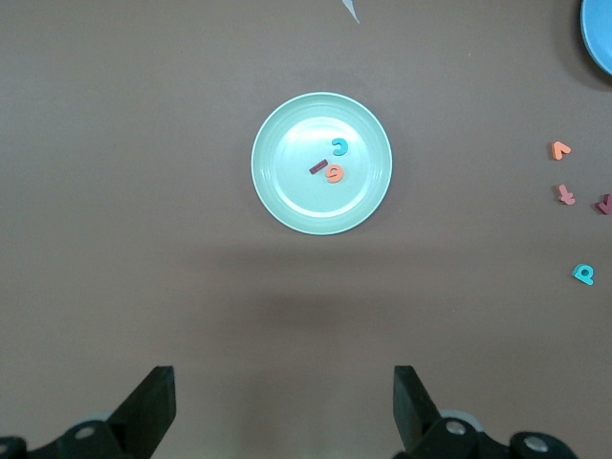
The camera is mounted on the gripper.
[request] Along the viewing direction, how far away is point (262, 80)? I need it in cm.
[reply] 52.5 cm
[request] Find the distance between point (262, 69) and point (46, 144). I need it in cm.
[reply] 34.4 cm
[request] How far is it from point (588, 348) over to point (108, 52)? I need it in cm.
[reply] 85.2 cm
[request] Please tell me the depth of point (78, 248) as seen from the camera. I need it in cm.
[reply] 57.7 cm
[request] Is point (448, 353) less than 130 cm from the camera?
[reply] yes
